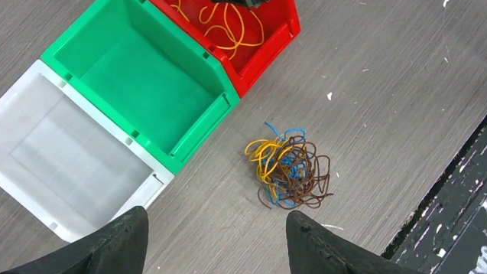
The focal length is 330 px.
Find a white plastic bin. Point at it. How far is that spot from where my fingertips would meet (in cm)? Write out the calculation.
Where the fingertips would meet: at (215, 213), depth ≈ 14.9 cm
White plastic bin: at (48, 148), depth ≈ 40.2 cm
Ahead = object depth - fingertip depth = 40.2 - 14.9 = 25.3 cm
Right of the fingertips ≈ -20.8 cm
Down from the fingertips ≈ -4.9 cm
Total distance = sqrt(ahead^2 + right^2 + down^2) = sqrt(25.3^2 + (-20.8)^2 + (-4.9)^2) = 33.1 cm
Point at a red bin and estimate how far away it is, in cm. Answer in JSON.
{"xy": [186, 4], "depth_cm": 42.8}
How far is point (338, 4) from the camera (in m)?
0.45
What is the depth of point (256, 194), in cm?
42.8
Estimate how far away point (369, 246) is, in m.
0.44
